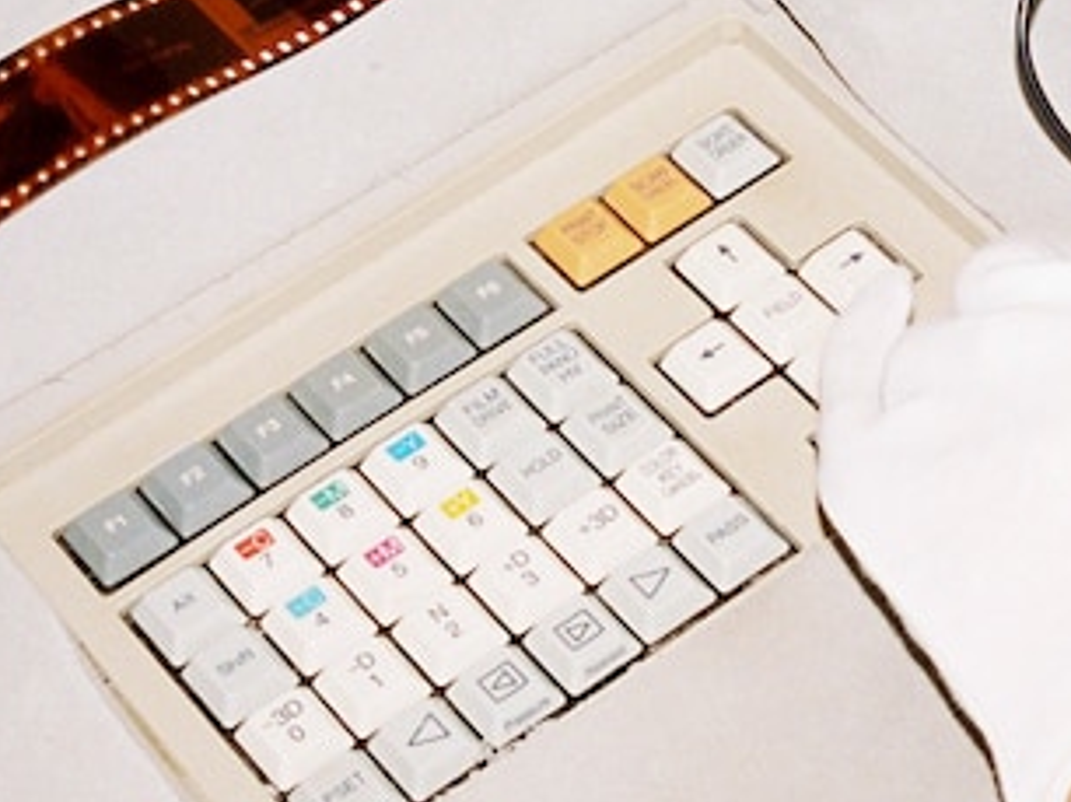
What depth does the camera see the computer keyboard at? 85.5 cm
